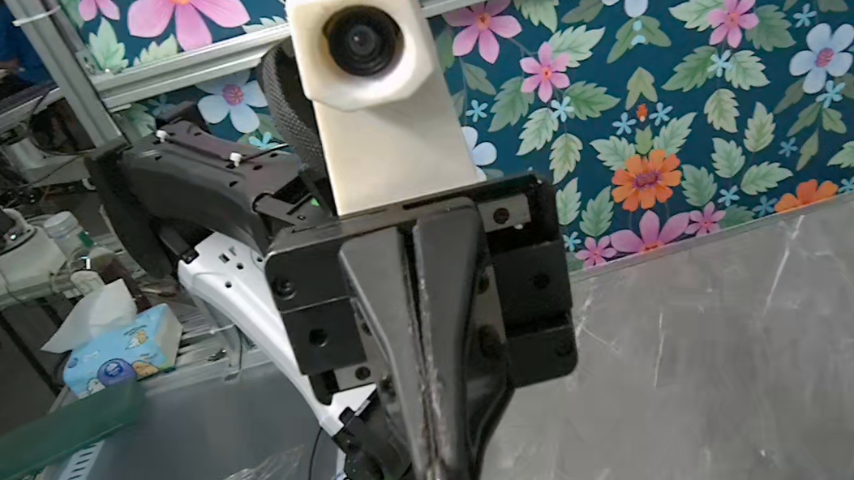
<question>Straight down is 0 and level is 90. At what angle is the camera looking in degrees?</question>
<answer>57</answer>
